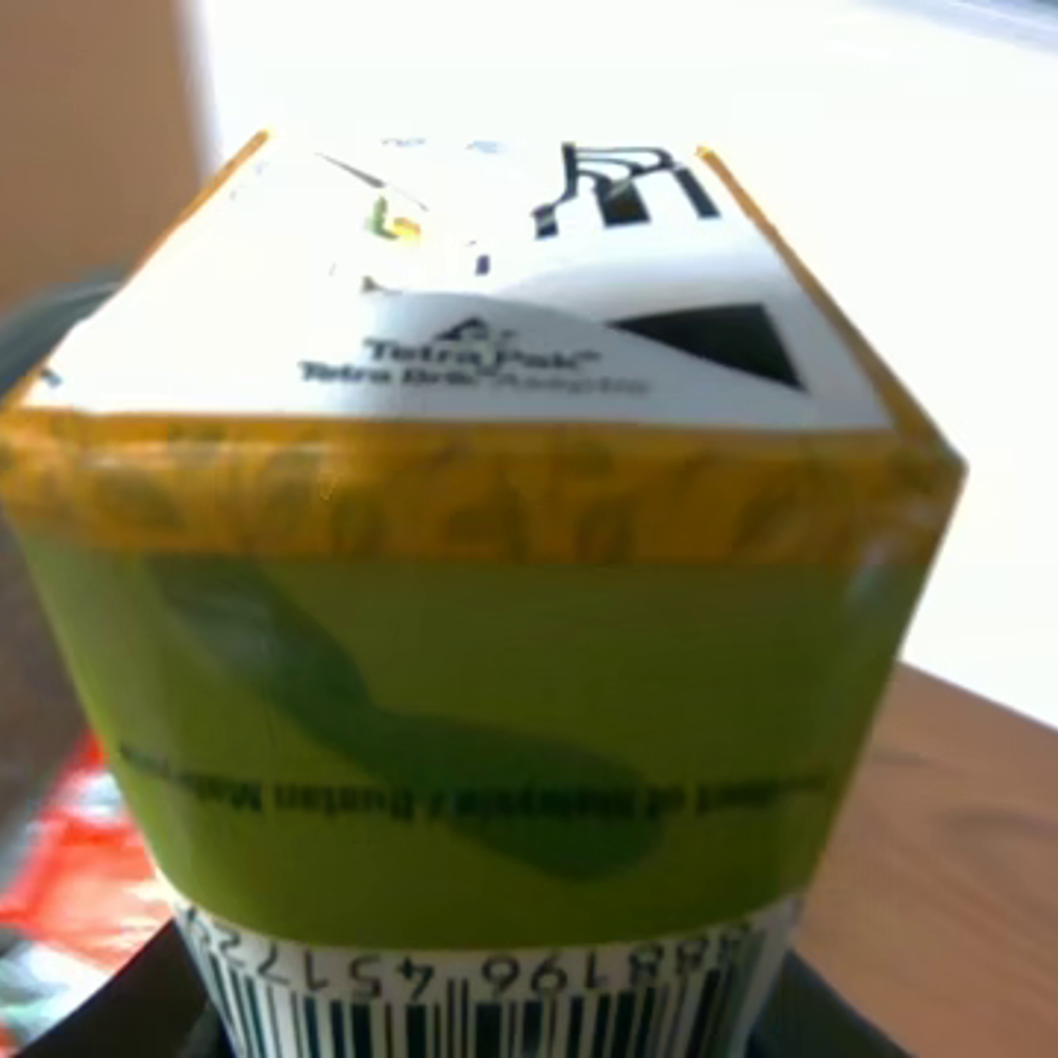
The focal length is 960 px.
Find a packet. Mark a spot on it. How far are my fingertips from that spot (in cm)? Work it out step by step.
Where the fingertips would meet: at (447, 867), depth ≈ 9.5 cm
Packet: at (471, 471), depth ≈ 4.5 cm
Forward = object depth - fingertip depth = 4.5 - 9.5 = -5.0 cm
Right of the fingertips ≈ 0.2 cm
Down from the fingertips ≈ -3.6 cm
Distance = sqrt(forward^2 + right^2 + down^2) = sqrt((-5.0)^2 + 0.2^2 + (-3.6)^2) = 6.2 cm
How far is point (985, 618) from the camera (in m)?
0.563
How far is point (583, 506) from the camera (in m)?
0.045
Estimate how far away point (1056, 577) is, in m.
0.521
